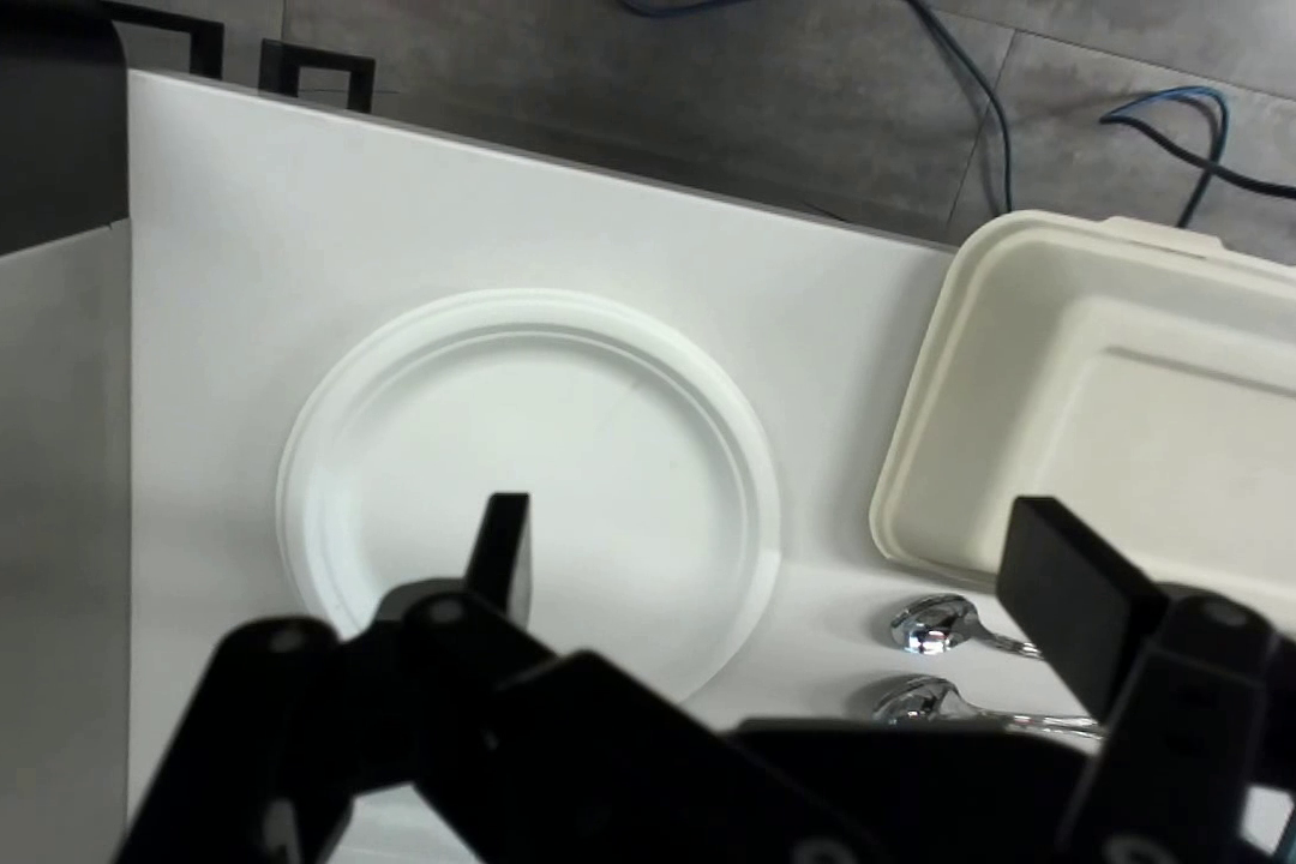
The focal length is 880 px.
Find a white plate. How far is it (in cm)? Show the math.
Position in the image: (521, 391)
Edge pixels: (293, 430), (779, 526)
Apparent size = √((779 − 293)² + (526 − 430)²) = 495 px
Real size ≈ 21.8 cm
Distance = focal length × real size / apparent size = 880 × 21.8 / 495 = 38.8 cm
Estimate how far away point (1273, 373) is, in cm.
31.9
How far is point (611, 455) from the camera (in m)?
0.39
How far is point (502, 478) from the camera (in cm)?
39.3
